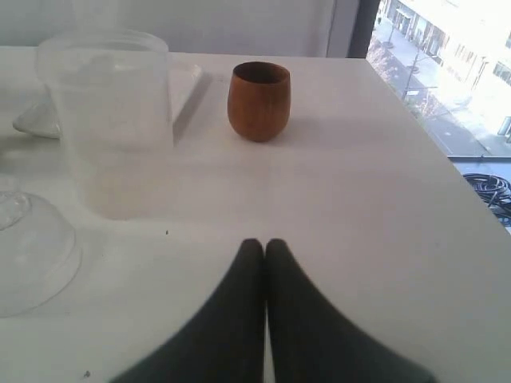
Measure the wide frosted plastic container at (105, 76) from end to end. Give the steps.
Real size ≈ 16.6 cm
Edge pixels: (100, 29), (110, 217)
Size in the image = √((110 - 100)² + (217 - 29)²) = 188 px
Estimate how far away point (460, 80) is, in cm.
212.6
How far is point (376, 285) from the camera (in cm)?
31.5
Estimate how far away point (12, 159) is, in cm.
41.9
